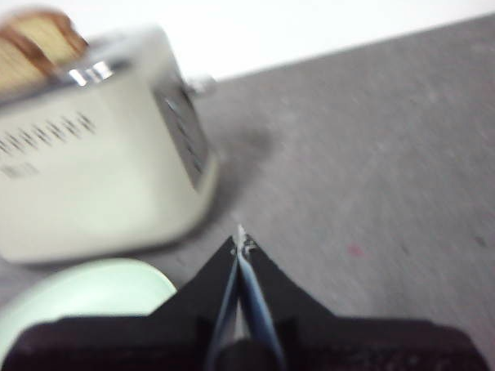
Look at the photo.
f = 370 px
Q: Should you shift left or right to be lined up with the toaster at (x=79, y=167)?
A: left
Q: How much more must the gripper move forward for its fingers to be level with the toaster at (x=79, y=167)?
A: 0.176 m
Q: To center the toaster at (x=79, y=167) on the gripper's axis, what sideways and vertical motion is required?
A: 0.134 m to the left and 0.034 m down
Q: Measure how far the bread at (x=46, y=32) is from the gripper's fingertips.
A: 0.328 m
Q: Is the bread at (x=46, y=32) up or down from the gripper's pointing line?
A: up
